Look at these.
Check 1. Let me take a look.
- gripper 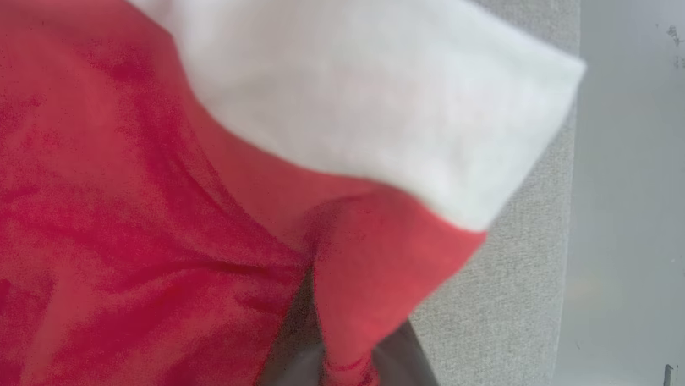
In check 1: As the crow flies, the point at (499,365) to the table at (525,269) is 5 centimeters.
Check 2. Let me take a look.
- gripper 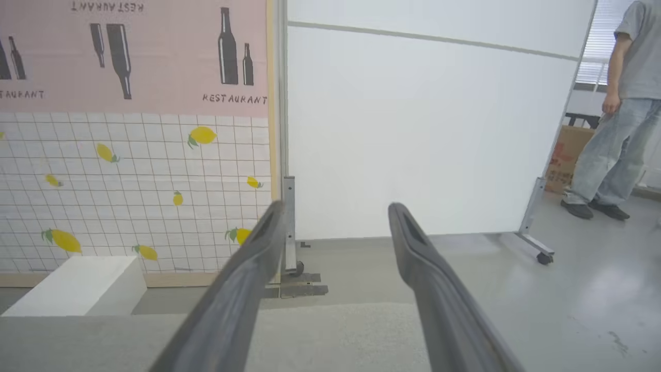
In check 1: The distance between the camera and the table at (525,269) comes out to 21 centimeters.
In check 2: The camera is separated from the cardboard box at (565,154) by 185 centimeters.
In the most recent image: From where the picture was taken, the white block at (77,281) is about 71 centimeters away.
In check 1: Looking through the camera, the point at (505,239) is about 21 centimeters away.
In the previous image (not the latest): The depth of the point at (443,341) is 19 centimeters.
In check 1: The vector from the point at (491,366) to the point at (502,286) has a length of 4 centimeters.
